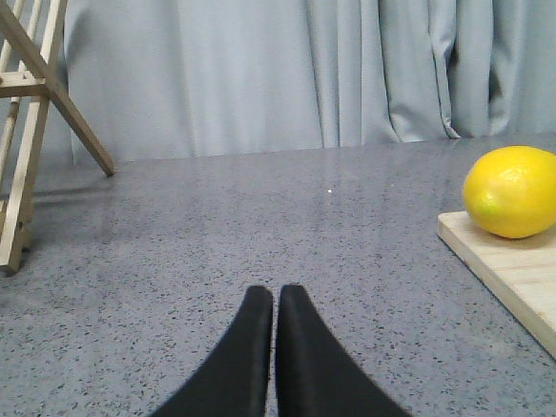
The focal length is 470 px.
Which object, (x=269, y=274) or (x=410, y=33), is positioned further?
(x=410, y=33)

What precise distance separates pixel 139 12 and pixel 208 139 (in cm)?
19.6

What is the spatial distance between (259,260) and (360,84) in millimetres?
387

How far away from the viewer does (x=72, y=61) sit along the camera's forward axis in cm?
63.4

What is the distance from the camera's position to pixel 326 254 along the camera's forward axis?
0.38m

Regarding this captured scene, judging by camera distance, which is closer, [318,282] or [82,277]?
[318,282]

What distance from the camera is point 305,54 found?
0.66 metres

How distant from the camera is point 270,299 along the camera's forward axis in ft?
0.35

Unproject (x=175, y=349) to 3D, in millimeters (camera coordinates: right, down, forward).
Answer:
(-61, 83, 282)

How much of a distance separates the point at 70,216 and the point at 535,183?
436 millimetres

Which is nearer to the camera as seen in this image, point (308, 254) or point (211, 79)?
point (308, 254)

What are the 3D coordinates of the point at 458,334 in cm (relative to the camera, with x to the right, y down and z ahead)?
(10.4, 7.2, 27.8)

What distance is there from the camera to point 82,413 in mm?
241

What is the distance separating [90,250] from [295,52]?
39.6 cm

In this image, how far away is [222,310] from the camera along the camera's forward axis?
1.038 feet

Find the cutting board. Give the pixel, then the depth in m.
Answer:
(533,281), 0.293 m

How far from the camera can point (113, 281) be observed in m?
0.36

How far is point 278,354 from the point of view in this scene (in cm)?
10.3
